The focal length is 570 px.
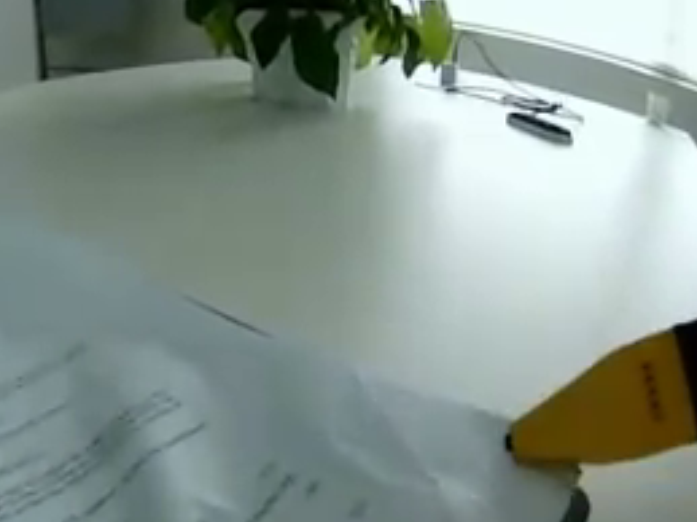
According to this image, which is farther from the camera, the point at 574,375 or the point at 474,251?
the point at 474,251

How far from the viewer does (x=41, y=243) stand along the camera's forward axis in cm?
26.7

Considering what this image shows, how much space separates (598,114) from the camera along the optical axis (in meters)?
1.26

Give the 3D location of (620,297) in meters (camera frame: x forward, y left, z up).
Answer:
(0.312, -0.165, -0.016)

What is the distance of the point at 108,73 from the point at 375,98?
0.54m

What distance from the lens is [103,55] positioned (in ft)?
9.74

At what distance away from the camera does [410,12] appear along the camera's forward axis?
71.2 centimetres

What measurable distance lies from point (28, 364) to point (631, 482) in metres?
0.22

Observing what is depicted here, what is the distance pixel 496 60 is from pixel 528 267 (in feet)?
6.56

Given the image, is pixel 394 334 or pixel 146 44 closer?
pixel 394 334

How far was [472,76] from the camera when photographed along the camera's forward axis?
59.95 inches

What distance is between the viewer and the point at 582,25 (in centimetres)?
190.8

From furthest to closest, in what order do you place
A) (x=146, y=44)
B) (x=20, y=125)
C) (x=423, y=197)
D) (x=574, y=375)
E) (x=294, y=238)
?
(x=146, y=44) → (x=20, y=125) → (x=423, y=197) → (x=294, y=238) → (x=574, y=375)

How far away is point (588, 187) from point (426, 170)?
19.0 centimetres

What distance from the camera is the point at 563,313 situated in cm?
28.1

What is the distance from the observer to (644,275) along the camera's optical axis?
35.2 centimetres

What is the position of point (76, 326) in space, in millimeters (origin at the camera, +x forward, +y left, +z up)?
(197, 103, -25)

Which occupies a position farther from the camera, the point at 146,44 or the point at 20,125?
the point at 146,44

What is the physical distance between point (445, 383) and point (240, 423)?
8.7 centimetres

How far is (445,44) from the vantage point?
79.1 cm

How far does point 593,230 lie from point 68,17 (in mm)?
3389

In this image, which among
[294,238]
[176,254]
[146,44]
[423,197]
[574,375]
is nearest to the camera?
[574,375]

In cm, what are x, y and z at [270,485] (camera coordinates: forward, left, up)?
(13.8, 1.8, -5.8)
